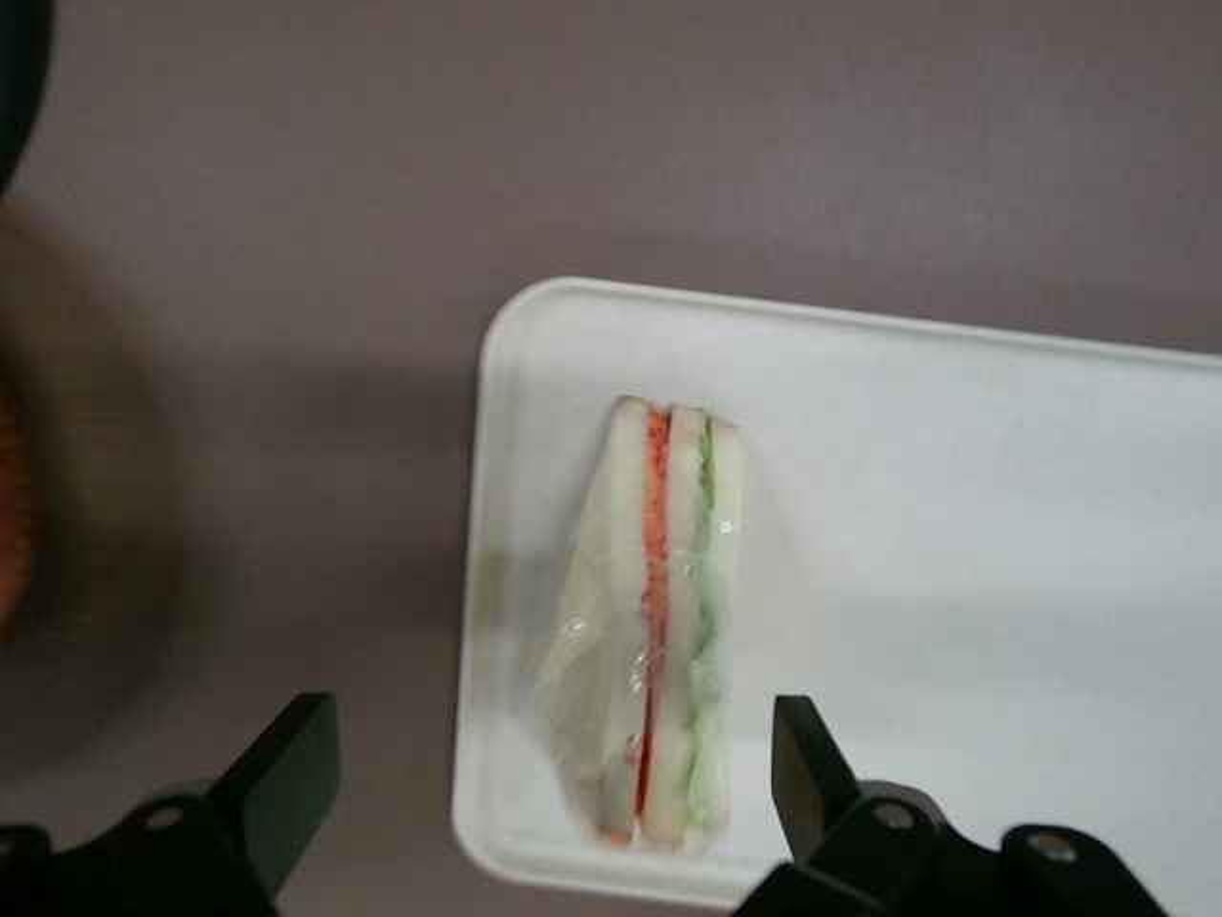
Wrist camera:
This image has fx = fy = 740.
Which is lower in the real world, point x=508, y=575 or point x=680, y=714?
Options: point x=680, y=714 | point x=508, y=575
point x=508, y=575
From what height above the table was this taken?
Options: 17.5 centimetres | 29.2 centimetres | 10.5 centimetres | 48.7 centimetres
29.2 centimetres
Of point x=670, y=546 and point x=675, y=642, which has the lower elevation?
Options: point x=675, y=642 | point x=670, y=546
point x=670, y=546
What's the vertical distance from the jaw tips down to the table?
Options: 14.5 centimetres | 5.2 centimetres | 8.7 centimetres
14.5 centimetres
